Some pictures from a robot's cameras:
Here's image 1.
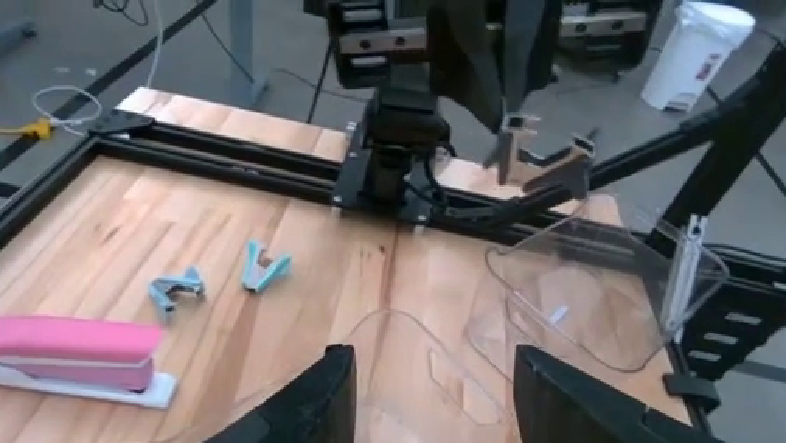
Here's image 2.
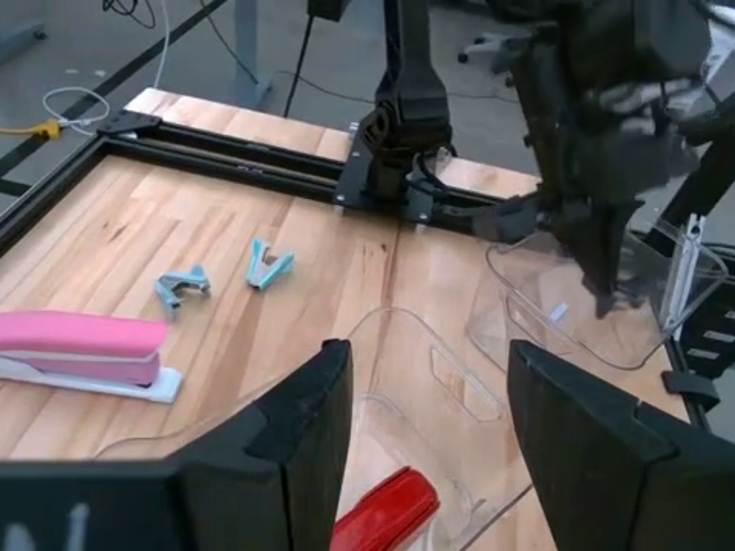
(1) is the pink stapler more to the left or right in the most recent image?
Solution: left
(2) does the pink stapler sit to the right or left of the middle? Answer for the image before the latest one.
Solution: left
